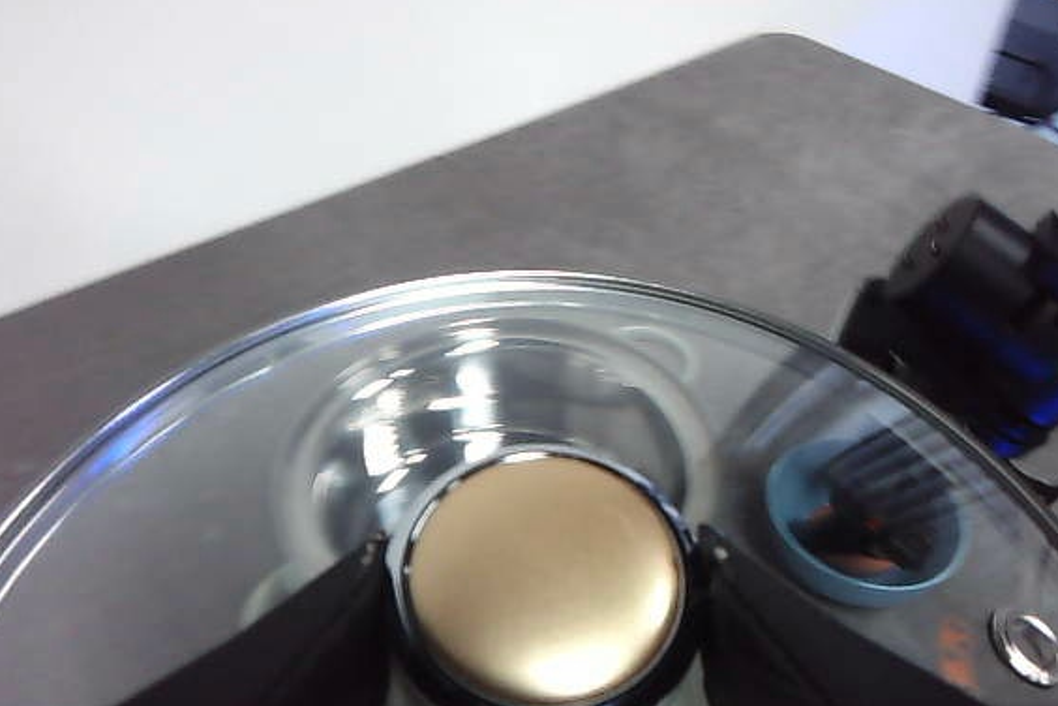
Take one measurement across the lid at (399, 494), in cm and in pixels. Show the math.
Actual size ≈ 20.2 cm
Edges: (27, 498), (1019, 490)
Size in pixels = √((1019 - 27)² + (498 - 490)²) = 992 px
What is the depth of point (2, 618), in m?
0.16
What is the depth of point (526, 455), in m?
0.12
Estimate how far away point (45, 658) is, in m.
0.16
